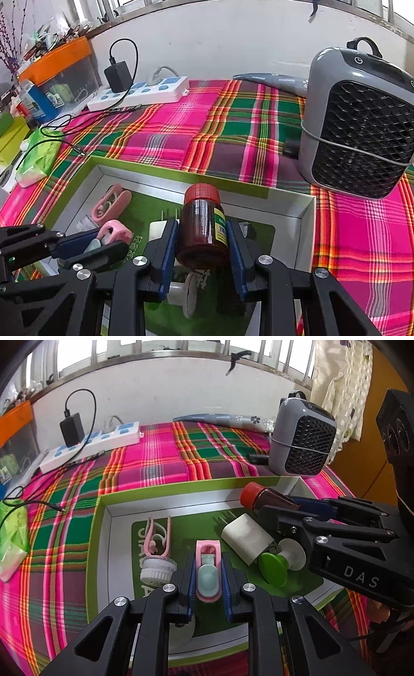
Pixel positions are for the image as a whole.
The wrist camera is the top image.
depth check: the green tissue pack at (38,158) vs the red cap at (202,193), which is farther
green tissue pack
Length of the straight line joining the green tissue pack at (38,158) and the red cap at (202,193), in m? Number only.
0.318
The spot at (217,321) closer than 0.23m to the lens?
yes
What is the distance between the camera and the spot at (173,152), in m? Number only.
0.228
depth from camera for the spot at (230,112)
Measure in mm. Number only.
284
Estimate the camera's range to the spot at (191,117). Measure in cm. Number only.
28.9
